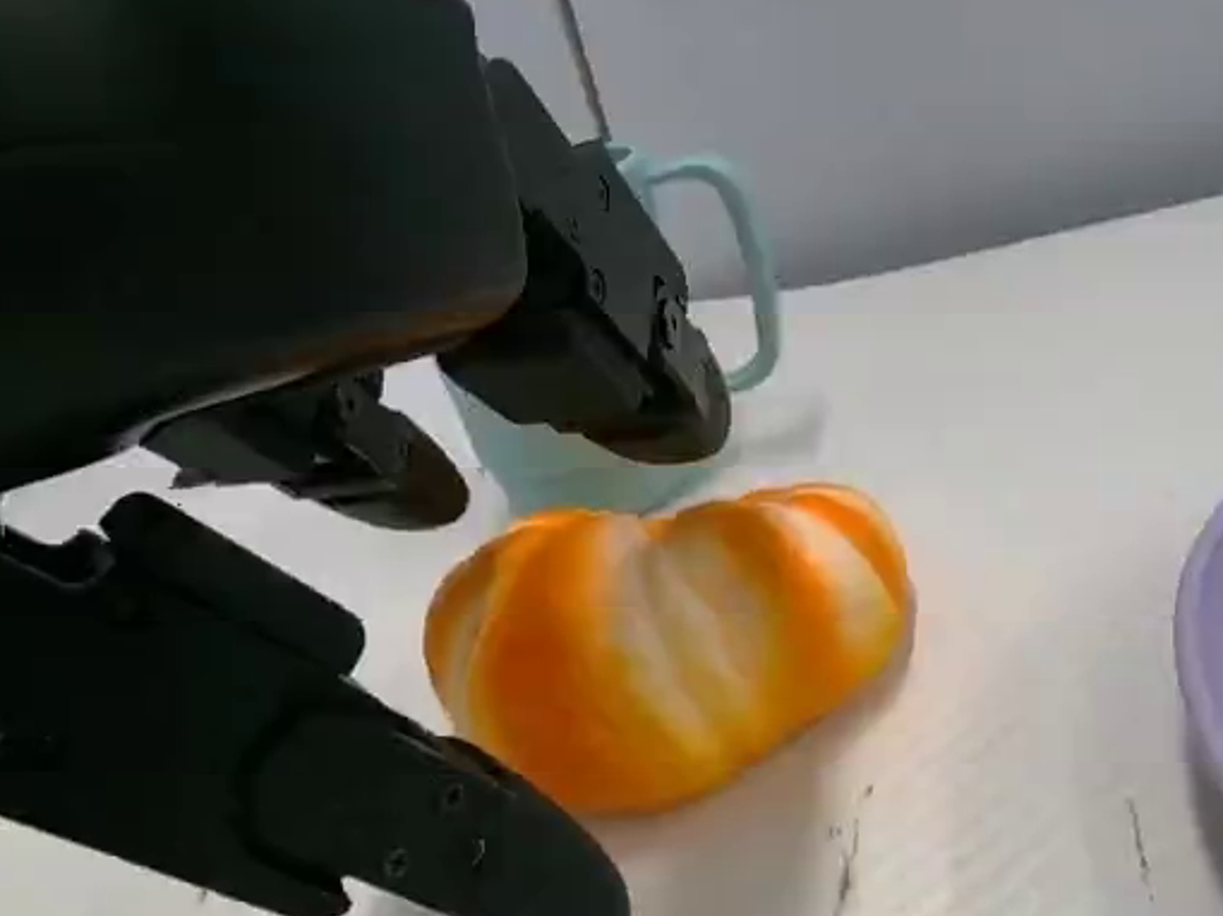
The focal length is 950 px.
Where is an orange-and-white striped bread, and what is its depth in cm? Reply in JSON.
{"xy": [670, 636], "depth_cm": 17.6}
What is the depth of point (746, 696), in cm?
17.7
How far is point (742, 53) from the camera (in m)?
0.402
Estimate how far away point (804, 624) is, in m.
0.181
